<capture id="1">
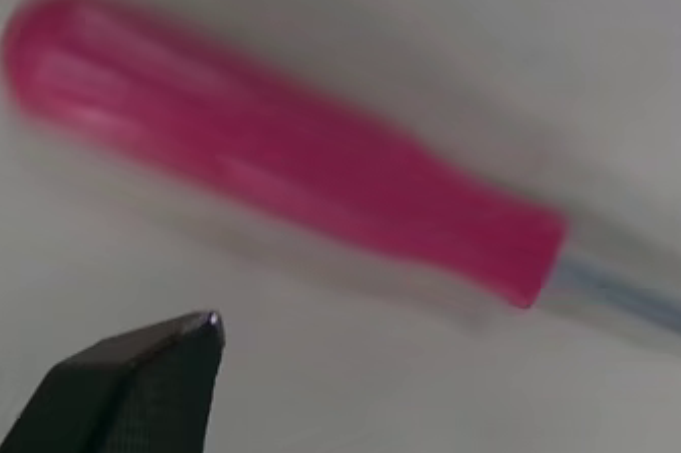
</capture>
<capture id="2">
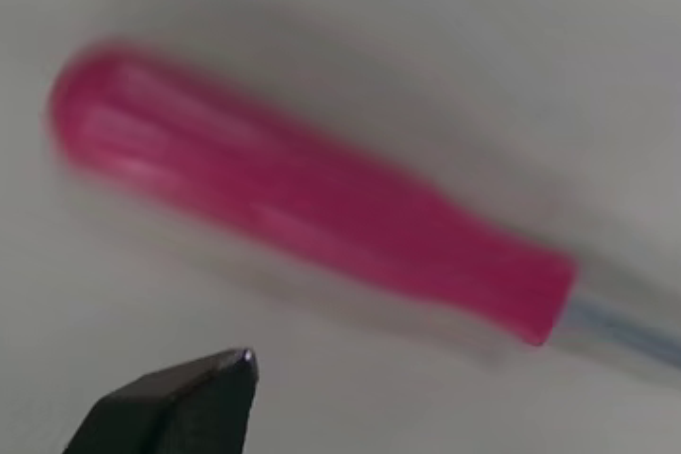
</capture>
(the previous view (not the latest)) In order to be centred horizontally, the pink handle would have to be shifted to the right.
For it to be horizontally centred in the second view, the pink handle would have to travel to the right.
